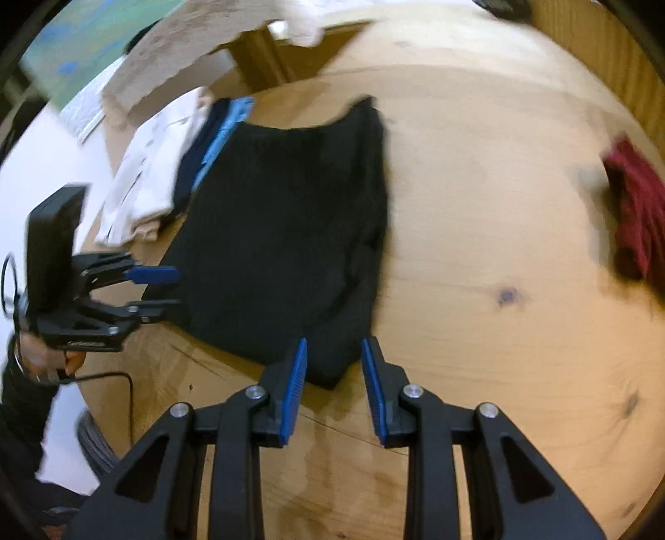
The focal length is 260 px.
the depth at the spot at pixel [224, 389]? [inches] Use a full sentence. Measured from the camera, the spot at pixel [224, 389] is 7.4 in away.
Camera-to-spot at pixel [220, 382] range? [inches] Use a full sentence. Along the camera's viewing axis, the spot at pixel [220, 382] is 7.6 in out.
Is the spot at pixel [216, 79] less than 20 in out from the lens? Yes or no? no
